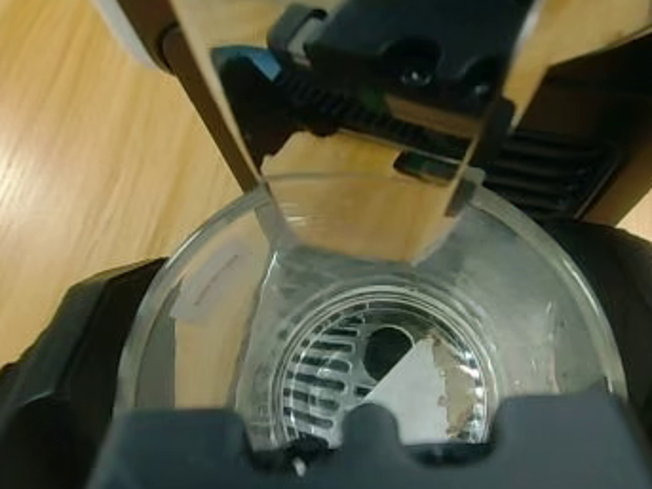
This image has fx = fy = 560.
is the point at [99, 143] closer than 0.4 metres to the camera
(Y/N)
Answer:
Y
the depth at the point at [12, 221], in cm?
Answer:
about 22.6 centimetres
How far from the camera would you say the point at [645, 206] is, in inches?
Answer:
about 8.0 inches
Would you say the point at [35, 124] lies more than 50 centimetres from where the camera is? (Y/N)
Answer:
N
